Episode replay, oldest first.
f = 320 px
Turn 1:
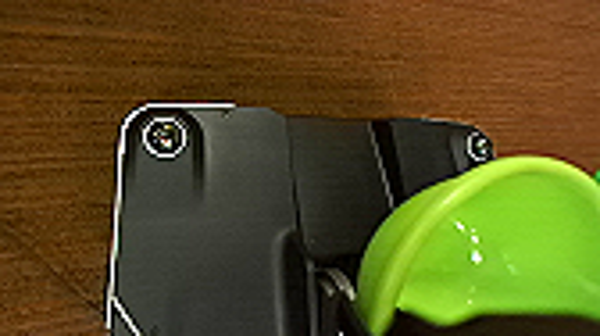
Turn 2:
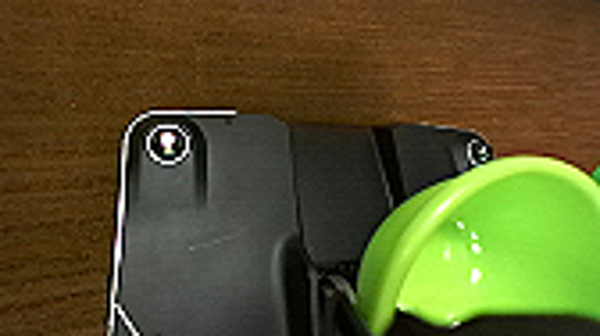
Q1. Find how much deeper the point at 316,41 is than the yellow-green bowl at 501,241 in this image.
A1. Approximately 75.5cm.

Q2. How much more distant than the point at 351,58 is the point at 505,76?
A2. Roughly 17.9cm farther from the camera.

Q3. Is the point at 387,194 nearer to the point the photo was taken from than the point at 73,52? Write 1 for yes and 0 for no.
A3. 1

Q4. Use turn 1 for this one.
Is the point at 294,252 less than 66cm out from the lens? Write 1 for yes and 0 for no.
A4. 1

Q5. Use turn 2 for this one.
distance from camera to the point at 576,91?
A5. Depth: 117.1cm.

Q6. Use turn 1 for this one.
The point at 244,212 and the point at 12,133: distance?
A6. Roughly 54.6cm in a straight line.

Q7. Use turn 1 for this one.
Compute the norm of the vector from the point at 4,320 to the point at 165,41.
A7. Just about 62.8cm.

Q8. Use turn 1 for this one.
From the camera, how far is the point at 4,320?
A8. About 58.5cm from the camera.

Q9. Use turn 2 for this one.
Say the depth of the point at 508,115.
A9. Close to 106.9cm.

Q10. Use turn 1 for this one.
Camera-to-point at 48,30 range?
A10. Close to 66.3cm.

